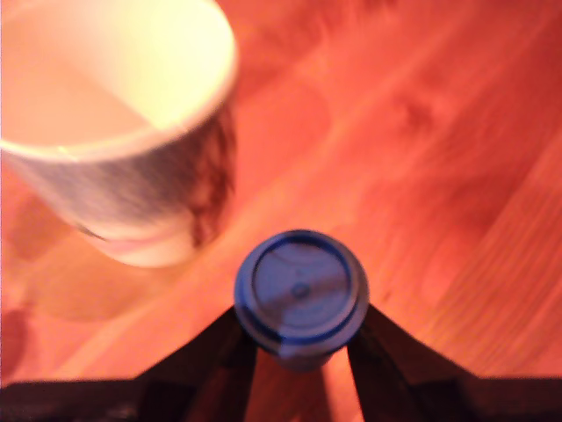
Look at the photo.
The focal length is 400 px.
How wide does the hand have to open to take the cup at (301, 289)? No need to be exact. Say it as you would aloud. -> Thirty-four millimetres.
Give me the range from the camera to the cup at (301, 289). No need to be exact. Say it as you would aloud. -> One hundred four millimetres.
